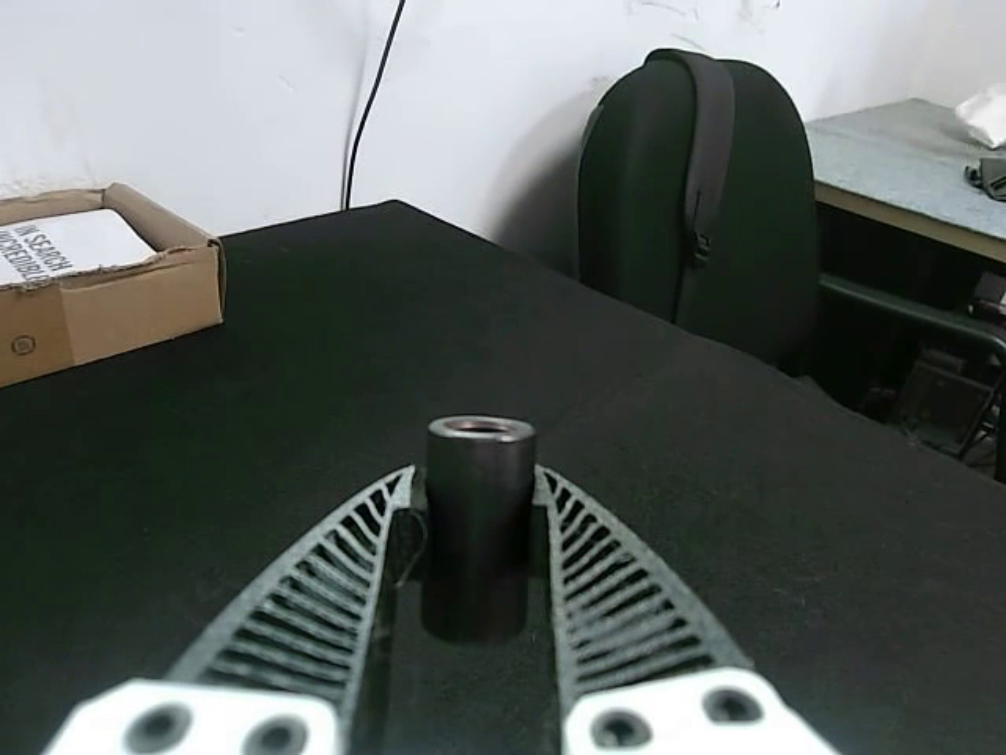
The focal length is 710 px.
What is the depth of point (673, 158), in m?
0.823
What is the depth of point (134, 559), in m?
0.272
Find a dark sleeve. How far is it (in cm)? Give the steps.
Position in the image: (477, 535)
Edges: (428, 527), (530, 531)
Size in the image = √((530 − 428)² + (531 − 527)²) = 102 px
True size ≈ 1.9 cm
Depth = focal length × true size / size in the image = 710 × 1.9 / 102 = 13.2 cm
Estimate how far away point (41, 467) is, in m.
0.308
